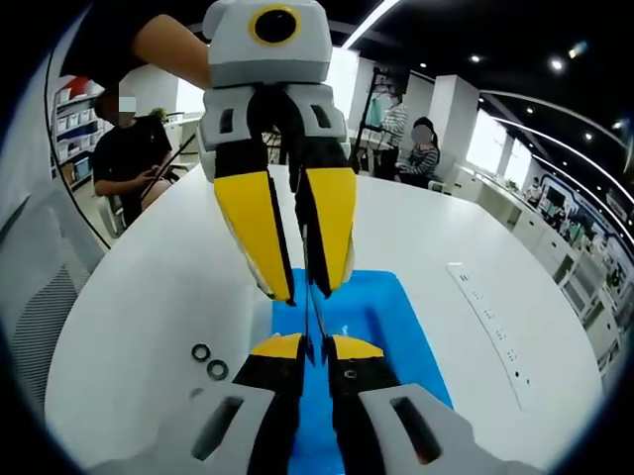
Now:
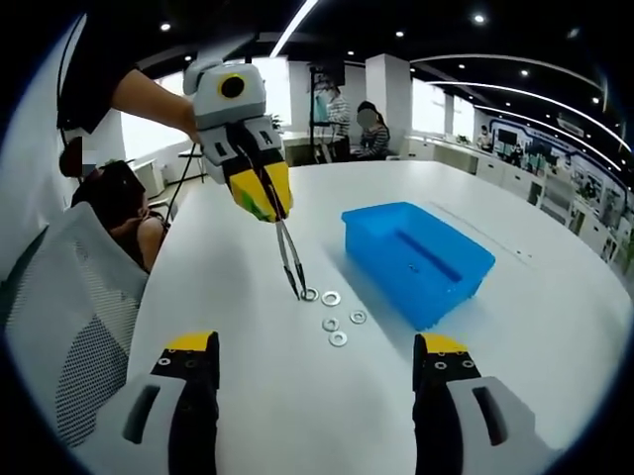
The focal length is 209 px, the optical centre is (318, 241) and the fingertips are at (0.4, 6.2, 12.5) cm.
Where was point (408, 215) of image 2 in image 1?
[391, 292]
